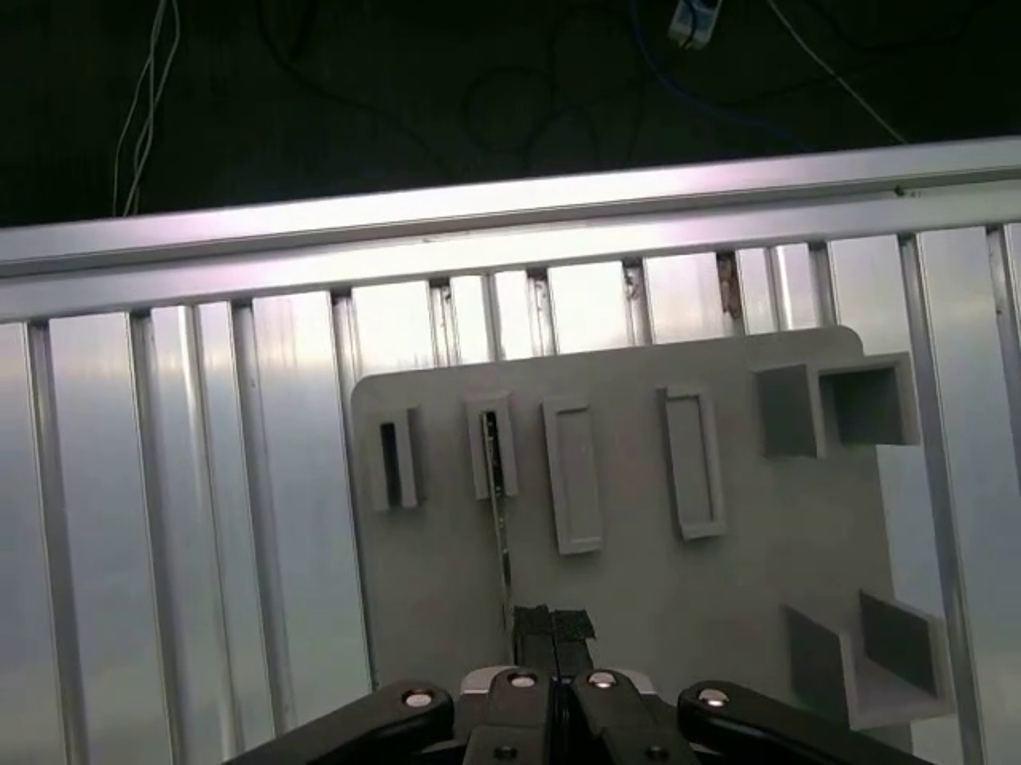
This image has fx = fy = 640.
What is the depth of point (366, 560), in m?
0.251
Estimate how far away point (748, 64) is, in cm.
113.1
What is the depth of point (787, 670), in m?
0.249
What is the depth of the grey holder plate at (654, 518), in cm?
25.6
